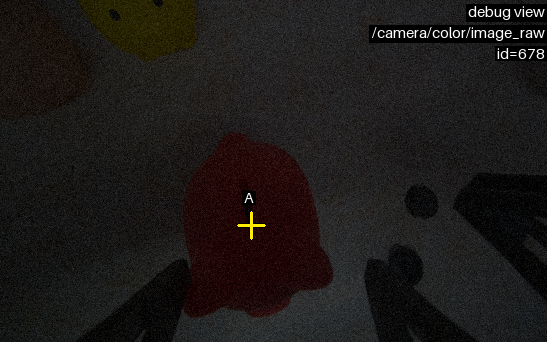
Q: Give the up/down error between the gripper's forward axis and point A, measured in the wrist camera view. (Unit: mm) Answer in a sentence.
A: On the wrist cam picture, point A is away from where the fingers aim, vertically, by 9mm up.
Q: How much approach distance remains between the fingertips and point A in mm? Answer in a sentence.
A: The approach depth from the fingertips to point A is about 22mm.
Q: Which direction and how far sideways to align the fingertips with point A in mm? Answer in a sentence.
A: With respect to the gripper tips, the lateral displacement of point A is 14mm left.
